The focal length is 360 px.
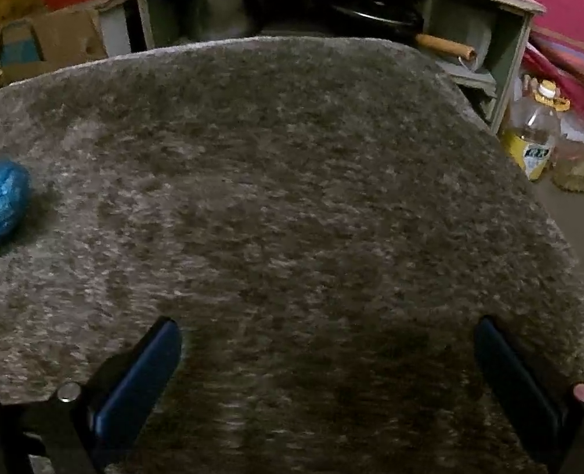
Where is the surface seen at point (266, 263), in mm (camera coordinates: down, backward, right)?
(11, -149, -11)

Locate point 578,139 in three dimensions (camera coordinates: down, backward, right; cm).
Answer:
(-33.8, -94.6, 102.5)

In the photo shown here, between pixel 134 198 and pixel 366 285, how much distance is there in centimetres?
12.4

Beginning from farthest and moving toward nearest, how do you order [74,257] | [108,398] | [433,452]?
[74,257] → [433,452] → [108,398]

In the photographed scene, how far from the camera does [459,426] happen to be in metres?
0.102

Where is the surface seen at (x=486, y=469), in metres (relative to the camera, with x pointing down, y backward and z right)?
(0.082, -0.090, 0.063)

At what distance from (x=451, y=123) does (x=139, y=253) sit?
0.200 m

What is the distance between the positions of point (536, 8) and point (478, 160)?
508mm

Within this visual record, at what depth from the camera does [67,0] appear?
49.5cm

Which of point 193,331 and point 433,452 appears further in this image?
point 193,331

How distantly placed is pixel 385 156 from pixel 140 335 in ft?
0.495

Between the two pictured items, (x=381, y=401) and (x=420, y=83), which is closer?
(x=381, y=401)

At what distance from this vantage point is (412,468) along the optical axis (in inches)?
3.74

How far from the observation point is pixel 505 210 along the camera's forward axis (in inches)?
6.31

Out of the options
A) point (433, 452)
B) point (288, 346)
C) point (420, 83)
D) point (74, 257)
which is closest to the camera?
point (433, 452)

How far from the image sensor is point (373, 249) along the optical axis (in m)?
0.150

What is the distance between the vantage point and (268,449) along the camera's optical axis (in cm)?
10.2

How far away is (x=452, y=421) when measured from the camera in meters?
0.103

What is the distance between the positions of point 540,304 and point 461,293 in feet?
0.129

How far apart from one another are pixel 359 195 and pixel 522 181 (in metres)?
0.104

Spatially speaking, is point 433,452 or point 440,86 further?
point 440,86

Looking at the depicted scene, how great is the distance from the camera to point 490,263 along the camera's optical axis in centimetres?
14.1

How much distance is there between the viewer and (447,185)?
0.172 meters
